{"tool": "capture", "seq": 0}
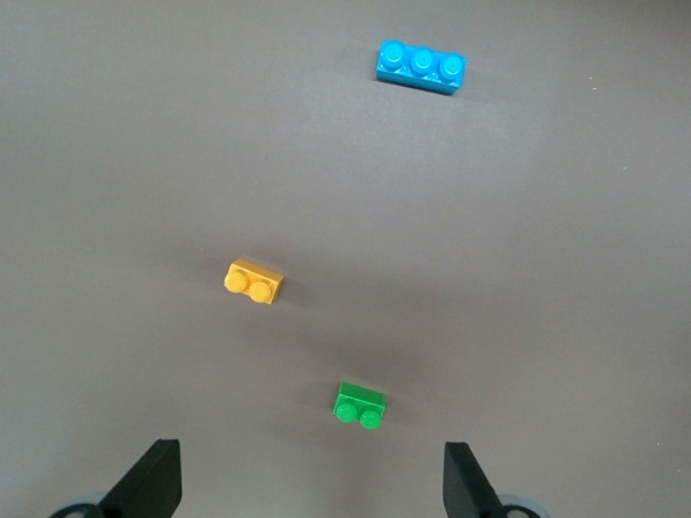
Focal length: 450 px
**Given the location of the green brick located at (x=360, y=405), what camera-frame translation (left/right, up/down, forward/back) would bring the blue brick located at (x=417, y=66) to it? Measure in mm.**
57 to the left, 389 down, 103 forward

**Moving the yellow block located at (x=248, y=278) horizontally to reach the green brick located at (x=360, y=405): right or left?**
right

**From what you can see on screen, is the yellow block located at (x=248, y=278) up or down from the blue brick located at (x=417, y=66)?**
down

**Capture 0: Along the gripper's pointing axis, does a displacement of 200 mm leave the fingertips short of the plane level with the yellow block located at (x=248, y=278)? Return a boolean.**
true

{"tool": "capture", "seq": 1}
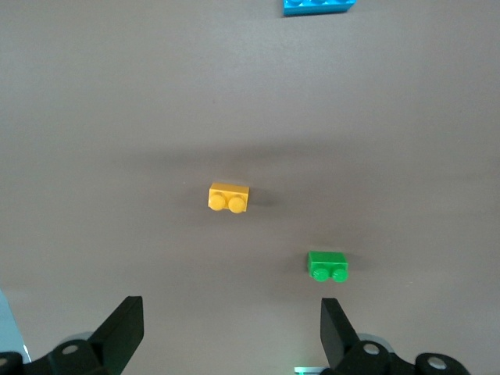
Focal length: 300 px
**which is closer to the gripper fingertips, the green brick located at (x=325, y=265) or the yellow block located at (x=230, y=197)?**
yellow block

